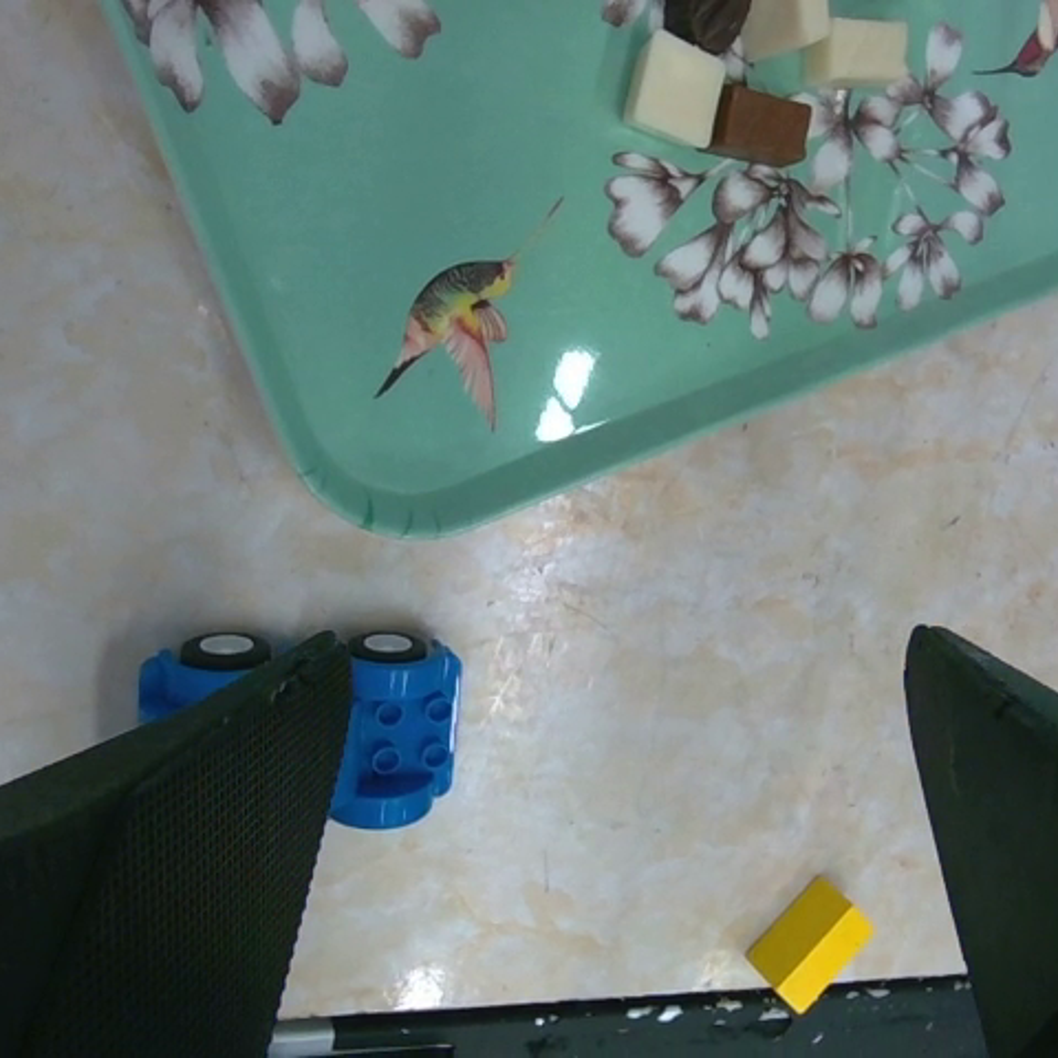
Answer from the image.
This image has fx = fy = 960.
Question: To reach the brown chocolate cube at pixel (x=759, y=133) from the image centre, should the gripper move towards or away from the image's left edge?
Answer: Away from

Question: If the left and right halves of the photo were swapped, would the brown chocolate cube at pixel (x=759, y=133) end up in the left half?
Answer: Yes

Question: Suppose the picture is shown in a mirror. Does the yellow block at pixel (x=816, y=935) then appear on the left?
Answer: Yes

